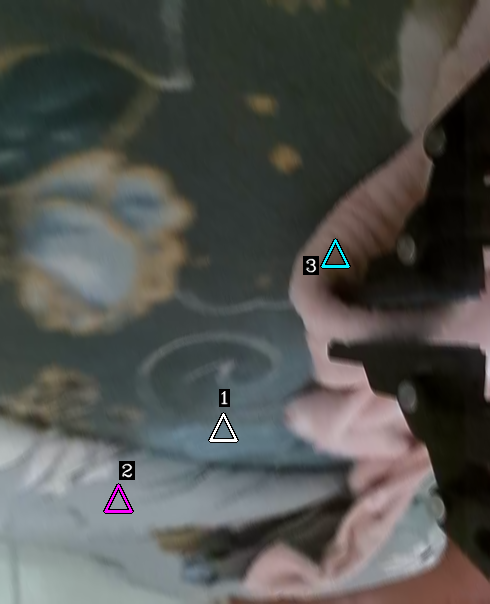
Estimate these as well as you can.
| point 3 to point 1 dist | 192 mm |
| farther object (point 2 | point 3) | point 2 |
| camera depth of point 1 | 259 mm |
